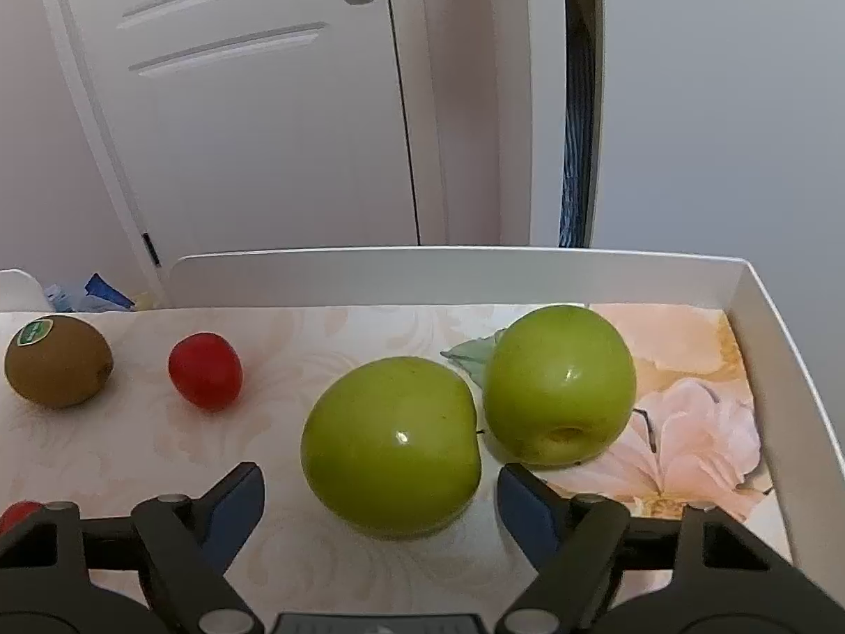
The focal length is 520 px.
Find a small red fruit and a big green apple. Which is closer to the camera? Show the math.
Small red fruit: at (205, 369), depth ≈ 19.6 cm
Big green apple: at (391, 457), depth ≈ 13.2 cm
Compare the depths: 13.2 < 19.6
Answer: big green apple
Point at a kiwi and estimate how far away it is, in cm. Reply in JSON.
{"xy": [58, 359], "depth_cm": 20.2}
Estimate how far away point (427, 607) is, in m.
0.138
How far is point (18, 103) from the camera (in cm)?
84.6
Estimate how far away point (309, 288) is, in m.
0.229
